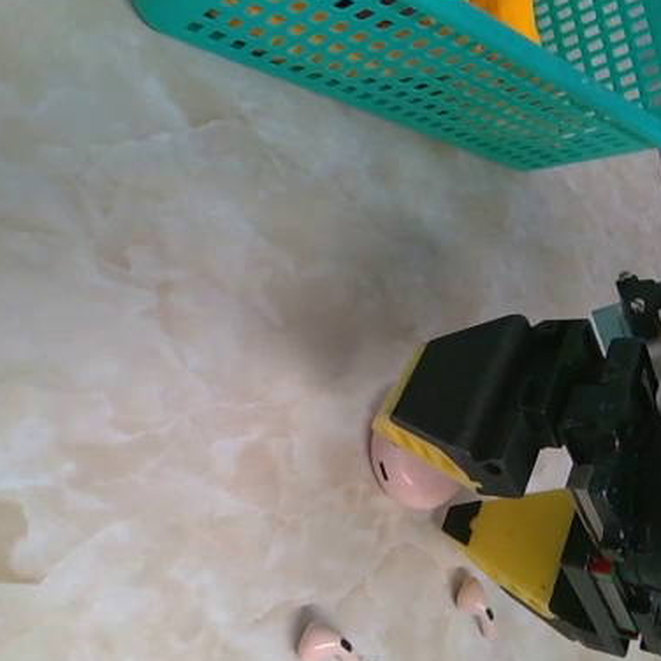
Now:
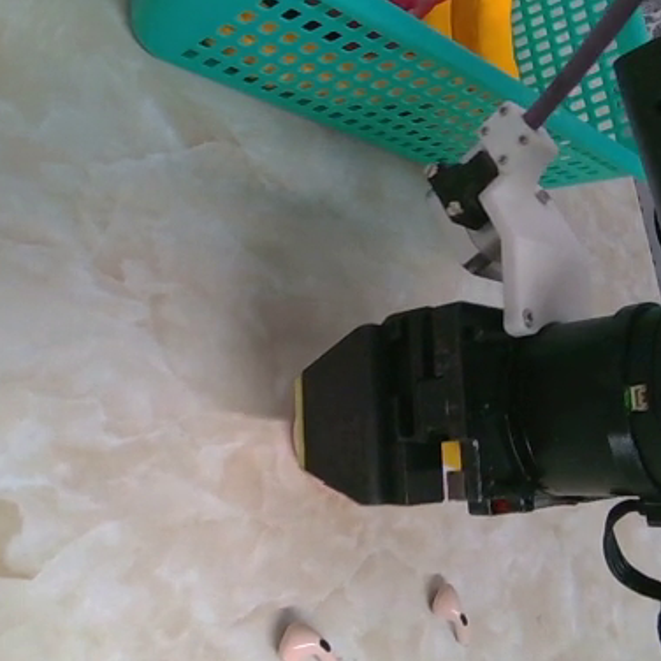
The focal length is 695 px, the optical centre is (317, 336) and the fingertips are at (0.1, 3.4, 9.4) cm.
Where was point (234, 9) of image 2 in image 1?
out of view
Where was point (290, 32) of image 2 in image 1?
[299, 0]
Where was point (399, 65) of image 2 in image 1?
[416, 34]
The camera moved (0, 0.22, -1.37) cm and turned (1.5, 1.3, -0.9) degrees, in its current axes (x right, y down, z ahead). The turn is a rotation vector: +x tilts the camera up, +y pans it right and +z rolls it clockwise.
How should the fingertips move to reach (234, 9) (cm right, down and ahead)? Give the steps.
Same point in image 1: out of view, so can't triangulate
Depth ≈ 25.9 cm
Right of the camera = (x − centre x) × depth ÷ focal length = (234 − 317) × 25.9 ÷ 695 = -3.1 cm
Down from the camera = (y − centre y) × depth ÷ focal length = (9 − 336) × 25.9 ÷ 695 = -12.2 cm
Offset = (right, down, depth) − fingertips = (-3.1, -12.2, 25.9) − (0.1, 3.4, 9.4) = (-3.2, -15.6, 16.5) cm
If I closed now, would that point be between the fingertips? no
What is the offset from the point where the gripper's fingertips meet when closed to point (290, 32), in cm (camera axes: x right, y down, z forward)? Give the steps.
Same point in image 1: (299, 0)
Lens distortion: small
Without the rotation = (299, 0) rotated by (-1.5, -1.3, 0.9) degrees = (289, 22)
Parallax in y = 22 − 32 = -10 px
Pixels from centre = 22 − 336 = -314 px
Depth = (focal length × move down − pixels from centre × move ahead) ÷ parallax = (695 × 0.22 − (-314) × (-1.37)) ÷ (-10) = (152.9 − 430.18) ÷ (-10) = -277.28 ÷ (-10) = 27.7 cm
Right of the camera = (x − centre x) × depth ÷ focal length = (290 − 317) × 27.7 ÷ 695 = -1.1 cm
Down from the camera = (y − centre y) × depth ÷ focal length = (32 − 336) × 27.7 ÷ 695 = -12.1 cm
Offset = (right, down, depth) − fingertips = (-1.1, -12.1, 27.7) − (0.1, 3.4, 9.4) = (-1.2, -15.5, 18.3) cm
If I closed now, would that point be between the fingertips? no
